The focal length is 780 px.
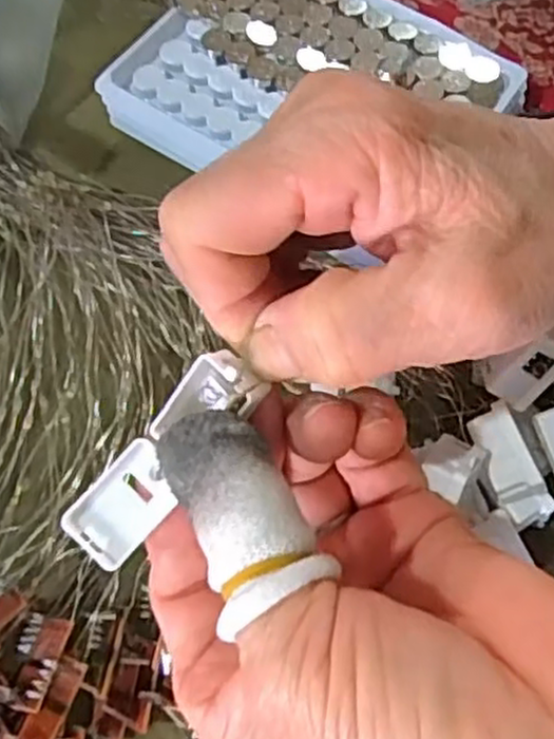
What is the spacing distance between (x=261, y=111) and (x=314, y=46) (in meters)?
0.032

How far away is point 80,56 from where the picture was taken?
12.84 inches

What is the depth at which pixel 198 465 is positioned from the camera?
0.561ft

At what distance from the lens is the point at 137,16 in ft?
1.088

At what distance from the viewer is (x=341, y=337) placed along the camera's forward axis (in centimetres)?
15.4

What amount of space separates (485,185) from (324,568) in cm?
8.4

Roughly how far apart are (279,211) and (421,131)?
0.110ft

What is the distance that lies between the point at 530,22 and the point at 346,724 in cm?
27.3

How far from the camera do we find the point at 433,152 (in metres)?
0.153

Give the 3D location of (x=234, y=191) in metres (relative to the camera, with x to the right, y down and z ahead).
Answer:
(-0.008, -0.037, 0.157)

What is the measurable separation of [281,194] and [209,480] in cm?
6.2

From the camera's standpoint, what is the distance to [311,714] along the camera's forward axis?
14.6 centimetres

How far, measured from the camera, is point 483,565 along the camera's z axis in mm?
172

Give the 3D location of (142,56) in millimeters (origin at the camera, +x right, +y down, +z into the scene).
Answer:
(-49, -119, 291)

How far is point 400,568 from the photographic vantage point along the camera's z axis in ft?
0.634

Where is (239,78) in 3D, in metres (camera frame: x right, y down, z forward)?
(-0.013, -0.109, 0.284)

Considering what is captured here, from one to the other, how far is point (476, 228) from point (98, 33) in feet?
0.794

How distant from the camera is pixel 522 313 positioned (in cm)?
15.3
